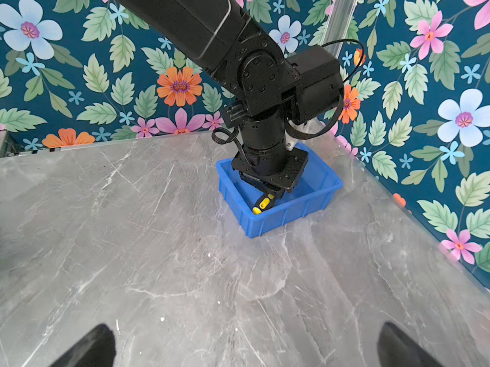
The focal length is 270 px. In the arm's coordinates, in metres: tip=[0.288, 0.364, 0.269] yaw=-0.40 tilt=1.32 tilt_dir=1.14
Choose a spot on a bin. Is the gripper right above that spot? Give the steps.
Bin: pixel (281, 215)
Where the gripper would land: below the image
Gap right in the image ≈ 0.103 m
Gap up in the image ≈ 0.253 m
Image right, in the arm's axes = (cos(yaw), sin(yaw)) = (cos(-0.40), sin(-0.40)) = (0.921, -0.389)
Image up, in the arm's axes = (-sin(yaw), cos(yaw)) = (0.389, 0.921)
Move = gap right × image right + gap up × image up = 0.103 × (0.921, -0.389) + 0.253 × (0.389, 0.921) = (0.193, 0.193) m
New position = tip + move = (0.288, 0.364) + (0.193, 0.193) = (0.481, 0.557) m
Distance to move = √(0.193² + 0.193²) = 0.273 m
Lined up (within 0.02 m)? 0.273 ≥ 0.02, so no
